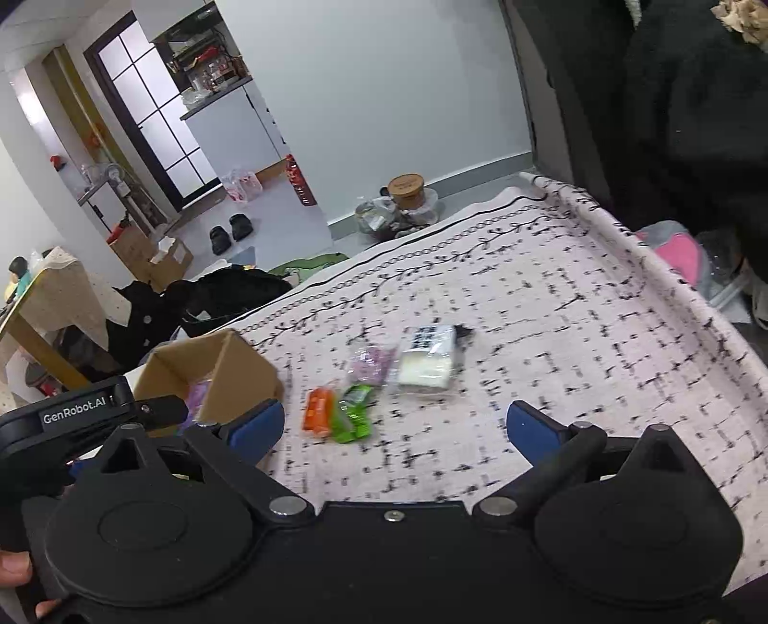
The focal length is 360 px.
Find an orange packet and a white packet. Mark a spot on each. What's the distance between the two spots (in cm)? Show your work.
Orange packet: pixel (319, 410), depth ≈ 31.5 cm
White packet: pixel (430, 362), depth ≈ 29.9 cm
Difference across the image ≈ 11.0 cm
Depth difference = 31.5 − 29.9 = 1.6 cm
Distance = √(difference across the image² + depth difference²) = √(11.0² + 1.6²) = 11.1 cm
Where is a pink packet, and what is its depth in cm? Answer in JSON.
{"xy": [372, 364], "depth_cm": 32.8}
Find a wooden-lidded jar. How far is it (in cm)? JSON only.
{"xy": [405, 191], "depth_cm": 120.6}
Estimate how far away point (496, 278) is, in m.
0.36
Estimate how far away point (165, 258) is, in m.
1.64
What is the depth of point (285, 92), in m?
1.03
